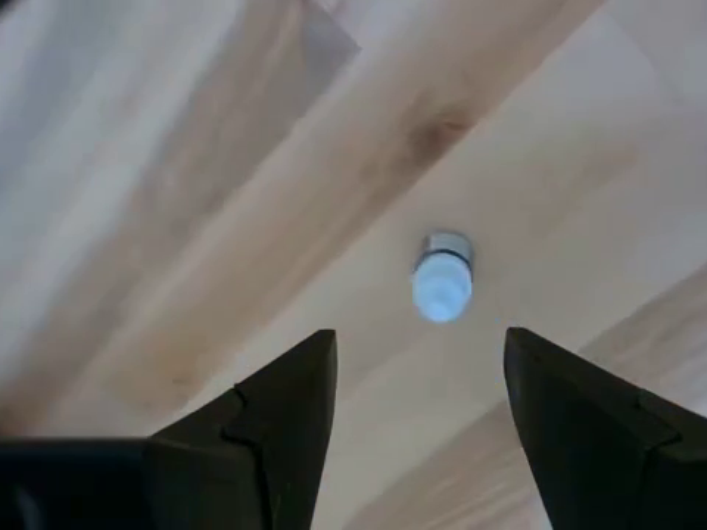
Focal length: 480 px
Which sits closer to the camera, the surface at 541,490 or the surface at 520,318, in this frame?
That's the surface at 541,490.
Which sits closer to the camera, the surface at 460,281 or the surface at 50,237, in this frame?
That's the surface at 460,281.
i need the depth for the surface at 71,221
The depth is 8.1 in.
How far into the scene is the surface at 373,489, counting from the camera?
Around 8.8 in.
Depth estimate for the surface at 230,289, please.
The surface at 230,289 sits about 7.9 in away.
Give the 3D distance separating the surface at 230,289 and the surface at 520,318.
Around 4.6 in.
